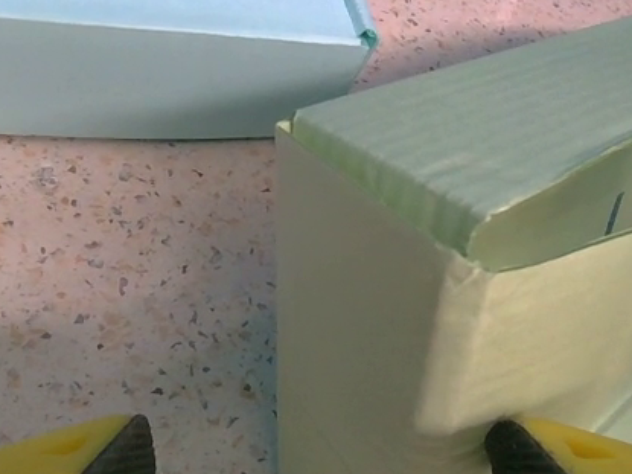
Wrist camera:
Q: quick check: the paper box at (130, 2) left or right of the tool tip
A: left
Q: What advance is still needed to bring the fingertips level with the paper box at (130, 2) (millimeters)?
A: 88
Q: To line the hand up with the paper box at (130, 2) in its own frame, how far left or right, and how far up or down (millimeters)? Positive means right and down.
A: [-49, -57]
